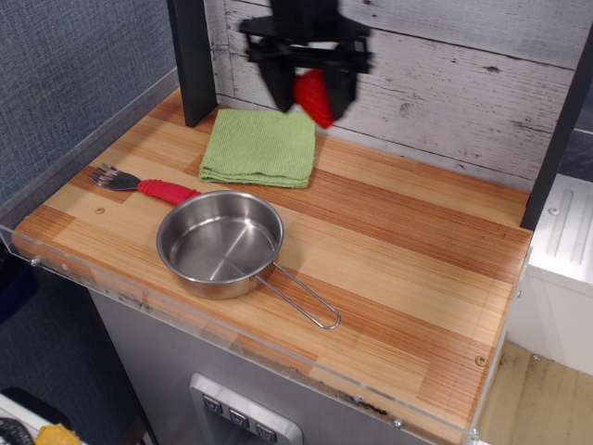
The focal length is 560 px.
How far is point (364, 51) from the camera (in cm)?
37.0
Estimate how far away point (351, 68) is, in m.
0.382
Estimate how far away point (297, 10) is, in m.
0.359
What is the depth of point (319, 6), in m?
0.371
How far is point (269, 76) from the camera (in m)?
0.411
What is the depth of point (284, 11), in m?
0.364
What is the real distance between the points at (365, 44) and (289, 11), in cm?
5.3
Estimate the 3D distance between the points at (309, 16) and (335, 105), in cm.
6.6
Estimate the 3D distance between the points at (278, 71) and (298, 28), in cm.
4.8
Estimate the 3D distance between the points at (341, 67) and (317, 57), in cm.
2.4
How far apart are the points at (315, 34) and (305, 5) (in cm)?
2.3
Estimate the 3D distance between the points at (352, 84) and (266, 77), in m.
0.063
